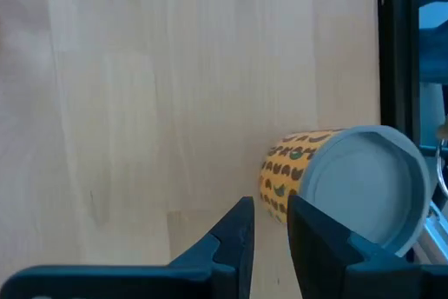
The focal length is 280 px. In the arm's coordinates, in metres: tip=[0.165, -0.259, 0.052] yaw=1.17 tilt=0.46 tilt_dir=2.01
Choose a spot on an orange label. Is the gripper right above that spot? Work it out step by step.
Orange label: at (288, 167)
Where the gripper would land: (226, 190)
Offset right in the image ≈ 0.018 m
Offset up in the image ≈ 0.015 m
Image right, in the arm's axes = (cos(yaw), sin(yaw)) = (cos(1.17), sin(1.17)) = (0.390, 0.921)
Image up, in the arm's axes = (-sin(yaw), cos(yaw)) = (-0.921, 0.390)
Move = offset right × image right + offset up × image up = 0.018 × (0.390, 0.921) + 0.015 × (-0.921, 0.390) = (-0.007, 0.022) m
Target = tip + move = (0.165, -0.259) + (-0.007, 0.022) = (0.158, -0.237) m
Distance to move = √((-0.007)² + 0.022²) = 0.023 m
Lined up (within 0.02 m)? 0.023 ≥ 0.02, so no
